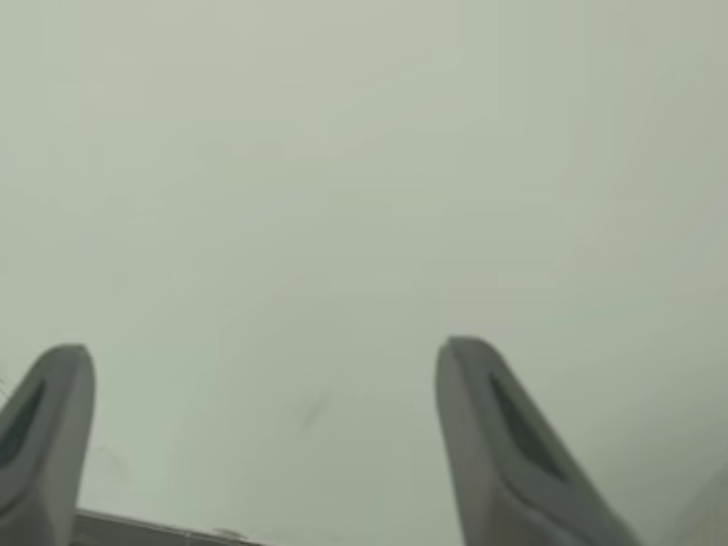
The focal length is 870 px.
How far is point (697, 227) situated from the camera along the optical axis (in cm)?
48.5

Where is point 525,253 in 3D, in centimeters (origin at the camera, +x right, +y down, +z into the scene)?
(8.7, -1.0, 50.8)

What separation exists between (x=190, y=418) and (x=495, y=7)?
0.337 meters

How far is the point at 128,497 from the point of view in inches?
25.92

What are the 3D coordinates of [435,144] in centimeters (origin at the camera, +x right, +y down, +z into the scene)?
(3.6, -6.8, 48.6)

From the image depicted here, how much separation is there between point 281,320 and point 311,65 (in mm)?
164

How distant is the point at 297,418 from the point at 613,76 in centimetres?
28.8

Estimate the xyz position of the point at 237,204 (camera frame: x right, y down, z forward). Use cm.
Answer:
(-7.6, -4.1, 52.2)

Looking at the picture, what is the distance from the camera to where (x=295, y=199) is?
514 millimetres

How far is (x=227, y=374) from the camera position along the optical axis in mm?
583

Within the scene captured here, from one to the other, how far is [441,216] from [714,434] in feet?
0.683

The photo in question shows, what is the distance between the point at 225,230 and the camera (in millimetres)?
533

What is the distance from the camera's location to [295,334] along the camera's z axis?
558 mm

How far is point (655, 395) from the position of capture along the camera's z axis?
1.760ft

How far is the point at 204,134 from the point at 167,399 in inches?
7.97

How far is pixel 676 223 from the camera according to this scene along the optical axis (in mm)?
486

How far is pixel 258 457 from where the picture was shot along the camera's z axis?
61.5cm
